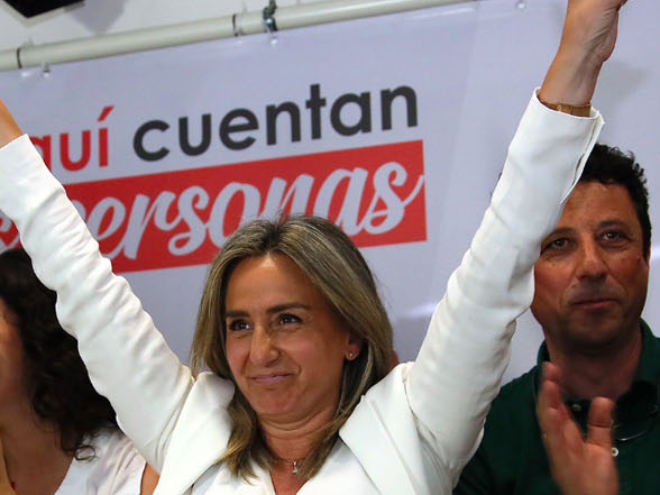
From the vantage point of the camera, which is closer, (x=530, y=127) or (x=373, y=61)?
(x=530, y=127)

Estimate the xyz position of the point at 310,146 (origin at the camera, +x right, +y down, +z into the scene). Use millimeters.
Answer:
(-48, -238, 3269)

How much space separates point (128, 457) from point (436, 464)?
674mm

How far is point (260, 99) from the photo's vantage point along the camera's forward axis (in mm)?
3339

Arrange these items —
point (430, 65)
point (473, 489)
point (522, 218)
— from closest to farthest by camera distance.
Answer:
1. point (522, 218)
2. point (473, 489)
3. point (430, 65)

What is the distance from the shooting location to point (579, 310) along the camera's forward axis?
2.25m

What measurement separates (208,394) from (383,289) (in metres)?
1.11

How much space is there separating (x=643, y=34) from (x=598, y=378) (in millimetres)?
1162

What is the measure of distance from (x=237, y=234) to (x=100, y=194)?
1.31 meters

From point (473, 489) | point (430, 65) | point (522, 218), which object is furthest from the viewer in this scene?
point (430, 65)

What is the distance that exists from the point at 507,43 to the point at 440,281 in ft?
1.88

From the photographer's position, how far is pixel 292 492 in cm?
194

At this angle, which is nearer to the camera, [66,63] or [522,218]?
[522,218]

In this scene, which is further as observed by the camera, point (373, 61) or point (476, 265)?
point (373, 61)

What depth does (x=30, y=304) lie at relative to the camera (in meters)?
2.54

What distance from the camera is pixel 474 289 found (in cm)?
185

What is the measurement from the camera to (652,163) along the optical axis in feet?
10.1

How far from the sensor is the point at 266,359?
6.51 feet

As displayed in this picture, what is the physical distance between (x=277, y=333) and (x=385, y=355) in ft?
0.62

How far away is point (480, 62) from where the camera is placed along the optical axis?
10.5 feet

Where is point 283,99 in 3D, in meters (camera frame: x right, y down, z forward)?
(-0.11, -0.35, 3.32)

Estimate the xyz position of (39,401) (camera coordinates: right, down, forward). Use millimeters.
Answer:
(-526, 278, 2437)

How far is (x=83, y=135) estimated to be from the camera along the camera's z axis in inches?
135
